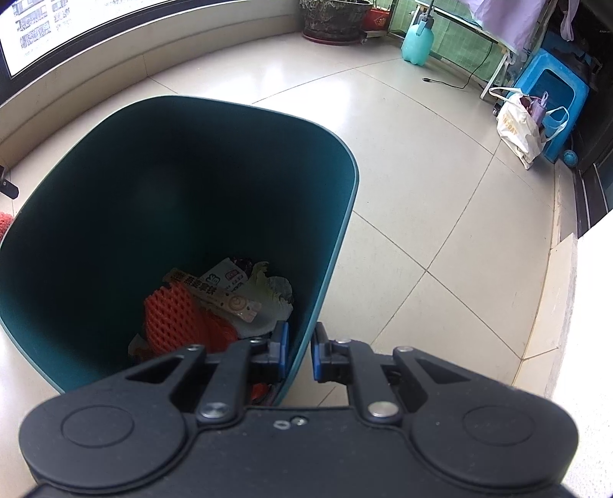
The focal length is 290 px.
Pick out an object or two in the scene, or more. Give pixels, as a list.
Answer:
- teal bin (337, 245)

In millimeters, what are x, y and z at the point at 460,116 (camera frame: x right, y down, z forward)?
(576, -556, 870)

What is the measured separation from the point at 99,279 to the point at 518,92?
128.2 centimetres

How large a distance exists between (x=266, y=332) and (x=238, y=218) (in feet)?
0.466

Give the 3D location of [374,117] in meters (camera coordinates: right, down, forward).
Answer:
(0.193, -0.423, 0.742)

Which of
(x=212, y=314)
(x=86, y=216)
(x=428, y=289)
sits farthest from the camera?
(x=428, y=289)

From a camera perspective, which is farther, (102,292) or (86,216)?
(102,292)

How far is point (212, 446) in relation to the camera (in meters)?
0.045

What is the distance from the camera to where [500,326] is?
47.9 cm

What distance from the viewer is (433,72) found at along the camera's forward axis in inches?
42.42

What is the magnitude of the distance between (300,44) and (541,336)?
4.501 ft

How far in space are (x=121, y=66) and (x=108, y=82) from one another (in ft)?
0.242

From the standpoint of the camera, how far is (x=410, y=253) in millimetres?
527

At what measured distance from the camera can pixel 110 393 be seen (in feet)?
0.170

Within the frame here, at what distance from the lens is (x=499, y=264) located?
55.4cm

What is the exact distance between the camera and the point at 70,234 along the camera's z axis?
0.184 metres

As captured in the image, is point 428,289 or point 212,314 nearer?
point 212,314

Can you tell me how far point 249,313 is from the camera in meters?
0.359
